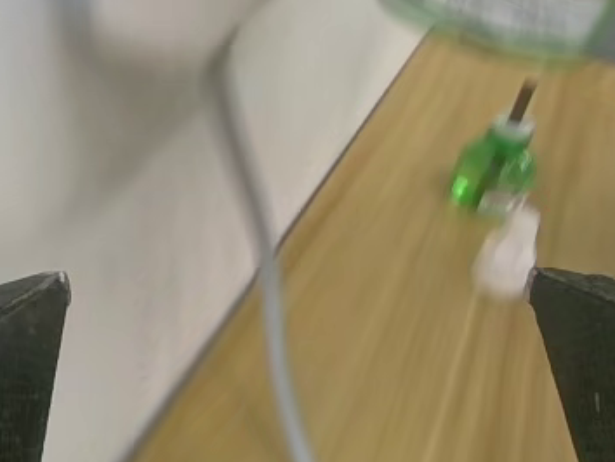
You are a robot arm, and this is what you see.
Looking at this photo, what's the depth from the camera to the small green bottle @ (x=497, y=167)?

0.377 meters

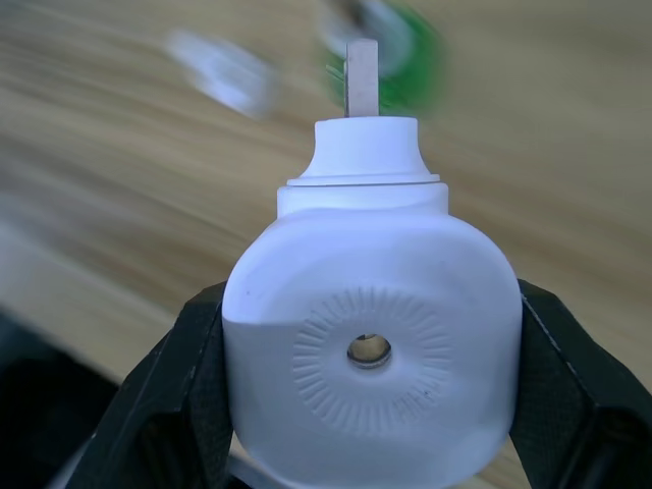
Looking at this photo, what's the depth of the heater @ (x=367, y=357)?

0.080 meters

